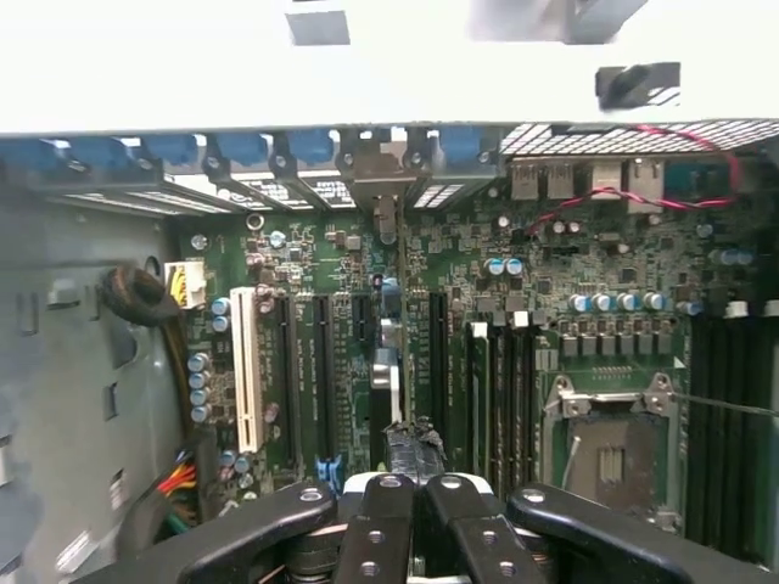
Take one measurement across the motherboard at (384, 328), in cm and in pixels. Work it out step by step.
True size ≈ 27.7 cm
Opposite edges: (188, 315), (693, 350)
Apparent size = √((693 - 188)² + (350 - 315)²) = 506 px
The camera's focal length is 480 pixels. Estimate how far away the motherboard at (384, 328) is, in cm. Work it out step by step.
Depth = focal length · true size / apparent size = 480 · 27.7 / 506 = 26.3 cm
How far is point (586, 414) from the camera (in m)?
0.26
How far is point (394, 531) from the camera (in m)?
0.09
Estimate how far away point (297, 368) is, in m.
0.26
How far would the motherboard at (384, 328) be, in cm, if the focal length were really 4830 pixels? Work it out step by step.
Depth = focal length · true size / apparent size = 4830 · 27.7 / 506 = 264.4 cm
